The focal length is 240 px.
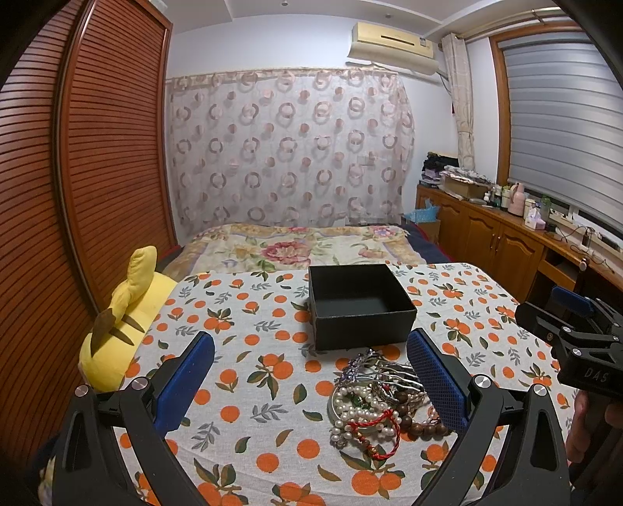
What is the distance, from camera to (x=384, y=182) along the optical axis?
6.966 feet

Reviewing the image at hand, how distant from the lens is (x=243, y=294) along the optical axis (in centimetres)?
40.4

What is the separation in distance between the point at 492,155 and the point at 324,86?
1.62 meters

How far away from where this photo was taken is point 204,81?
5.013 ft

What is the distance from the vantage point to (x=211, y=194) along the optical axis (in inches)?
79.22

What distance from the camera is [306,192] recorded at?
6.982 ft

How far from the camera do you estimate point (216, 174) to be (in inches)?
76.39

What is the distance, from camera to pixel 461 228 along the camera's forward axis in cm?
159.8

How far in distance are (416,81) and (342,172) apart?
1.31m

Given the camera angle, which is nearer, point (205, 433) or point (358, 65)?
point (205, 433)

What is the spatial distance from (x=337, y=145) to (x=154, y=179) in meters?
1.57

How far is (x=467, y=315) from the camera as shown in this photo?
0.34 metres

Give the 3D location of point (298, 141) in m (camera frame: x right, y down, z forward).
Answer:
(-0.112, -1.089, 1.918)

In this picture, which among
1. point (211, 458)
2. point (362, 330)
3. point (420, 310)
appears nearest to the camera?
point (211, 458)

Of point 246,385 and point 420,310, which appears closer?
point 246,385

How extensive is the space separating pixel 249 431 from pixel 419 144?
8.334 feet

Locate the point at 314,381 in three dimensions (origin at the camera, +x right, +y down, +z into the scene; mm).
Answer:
(3, 132, 251)

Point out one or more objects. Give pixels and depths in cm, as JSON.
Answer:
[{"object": "black box", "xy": [359, 306], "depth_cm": 37.6}, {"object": "table", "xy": [249, 393], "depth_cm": 23.1}, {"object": "yellow plush toy", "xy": [124, 323], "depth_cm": 42.3}]
